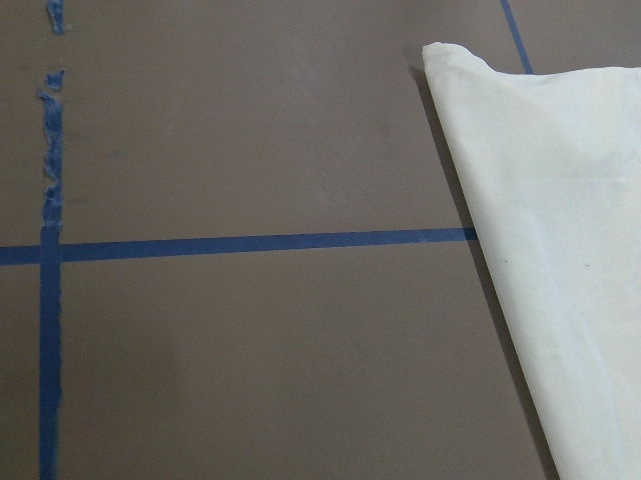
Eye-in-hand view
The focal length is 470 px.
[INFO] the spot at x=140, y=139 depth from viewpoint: 29 cm.
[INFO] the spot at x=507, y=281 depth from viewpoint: 33 cm.
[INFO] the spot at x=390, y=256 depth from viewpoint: 32 cm.
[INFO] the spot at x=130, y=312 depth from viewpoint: 25 cm.
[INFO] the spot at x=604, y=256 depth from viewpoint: 38 cm.
